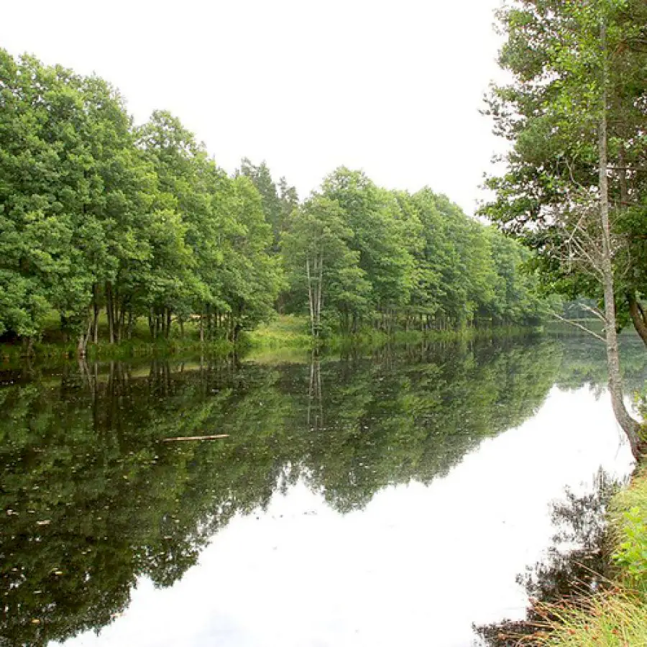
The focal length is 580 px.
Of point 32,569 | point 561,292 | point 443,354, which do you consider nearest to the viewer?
point 32,569

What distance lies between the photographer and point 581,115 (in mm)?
10406

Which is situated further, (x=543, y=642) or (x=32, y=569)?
(x=32, y=569)

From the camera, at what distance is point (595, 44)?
10016 mm

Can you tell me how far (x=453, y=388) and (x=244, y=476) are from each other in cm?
1536

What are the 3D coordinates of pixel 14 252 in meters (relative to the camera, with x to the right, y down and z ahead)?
(-15.16, -3.48, 28.59)

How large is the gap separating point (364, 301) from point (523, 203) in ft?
137

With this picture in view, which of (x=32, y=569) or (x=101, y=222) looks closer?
(x=32, y=569)

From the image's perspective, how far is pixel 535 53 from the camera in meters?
13.5

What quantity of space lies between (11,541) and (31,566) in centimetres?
100

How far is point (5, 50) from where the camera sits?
30.1 meters

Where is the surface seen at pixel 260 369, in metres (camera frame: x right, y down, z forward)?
(-3.46, 2.51, 32.03)

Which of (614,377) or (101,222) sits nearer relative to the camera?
(614,377)

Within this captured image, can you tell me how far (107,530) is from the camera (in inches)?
336

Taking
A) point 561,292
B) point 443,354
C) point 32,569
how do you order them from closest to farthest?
point 32,569, point 561,292, point 443,354

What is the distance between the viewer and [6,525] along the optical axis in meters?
8.58

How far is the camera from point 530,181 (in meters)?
14.1

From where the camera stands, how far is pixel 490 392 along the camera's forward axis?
78.8 ft

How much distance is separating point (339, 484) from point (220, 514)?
2.67 metres

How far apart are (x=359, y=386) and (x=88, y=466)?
15004mm

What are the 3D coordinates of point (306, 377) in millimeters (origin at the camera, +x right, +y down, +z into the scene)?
(-832, 2637, 28672)

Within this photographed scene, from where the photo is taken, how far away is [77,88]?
34938 mm

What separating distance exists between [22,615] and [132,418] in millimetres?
11029
